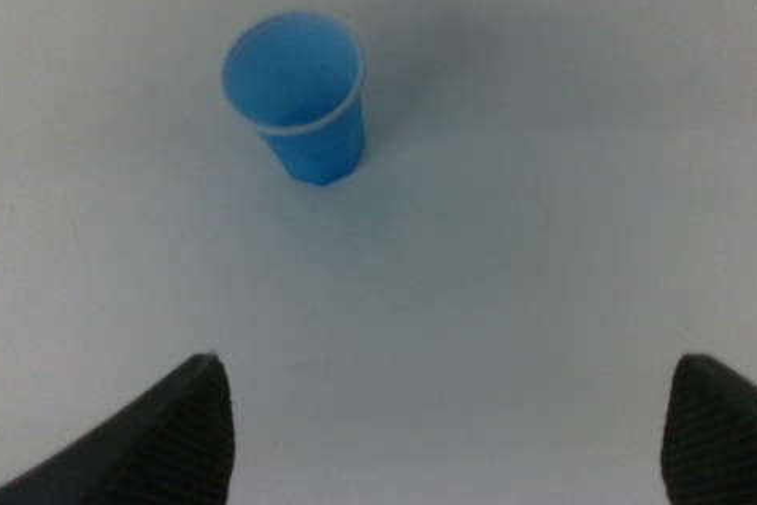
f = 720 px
For the cup at pixel <300, 97>, the width is 8.5 centimeters.
The photo places the cup at pixel <300, 97> at a depth of 38.5 centimeters.
